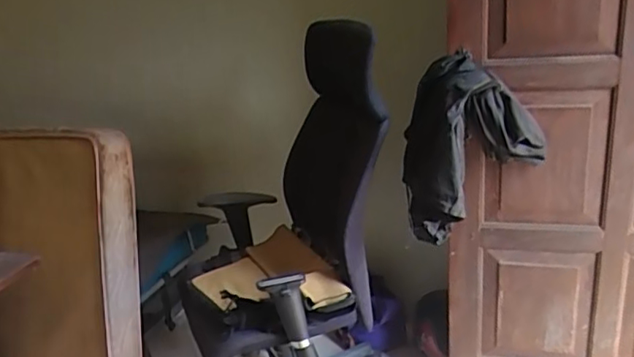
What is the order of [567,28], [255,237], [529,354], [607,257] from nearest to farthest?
[567,28], [607,257], [529,354], [255,237]

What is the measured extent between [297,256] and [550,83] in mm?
903

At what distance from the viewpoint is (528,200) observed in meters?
1.624

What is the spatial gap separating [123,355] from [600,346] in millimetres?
1406

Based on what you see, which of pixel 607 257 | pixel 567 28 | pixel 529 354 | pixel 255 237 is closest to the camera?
pixel 567 28

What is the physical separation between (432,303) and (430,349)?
6.18 inches

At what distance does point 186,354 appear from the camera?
2.120 m

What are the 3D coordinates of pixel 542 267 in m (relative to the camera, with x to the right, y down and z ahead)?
(0.650, 0.256, 1.687)

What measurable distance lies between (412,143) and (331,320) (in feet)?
1.762

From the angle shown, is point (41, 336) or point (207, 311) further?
point (41, 336)

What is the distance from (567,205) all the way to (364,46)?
0.706 m

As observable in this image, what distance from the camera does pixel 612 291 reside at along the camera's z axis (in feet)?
5.416

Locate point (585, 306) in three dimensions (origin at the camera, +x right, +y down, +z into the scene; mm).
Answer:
(774, 368, 1687)

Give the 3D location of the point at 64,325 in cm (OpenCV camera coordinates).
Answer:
(-79.6, 46.4, 184.4)

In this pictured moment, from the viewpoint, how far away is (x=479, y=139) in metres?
1.572

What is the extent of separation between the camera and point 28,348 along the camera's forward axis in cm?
187.8

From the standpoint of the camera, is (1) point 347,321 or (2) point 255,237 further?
(2) point 255,237

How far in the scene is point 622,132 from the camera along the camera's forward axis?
1499 millimetres

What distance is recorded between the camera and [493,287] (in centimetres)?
174.3

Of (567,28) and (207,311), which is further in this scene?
(207,311)

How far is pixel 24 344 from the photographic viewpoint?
188.7 cm

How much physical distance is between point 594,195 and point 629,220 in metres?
0.112

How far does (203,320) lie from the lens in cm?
169.1
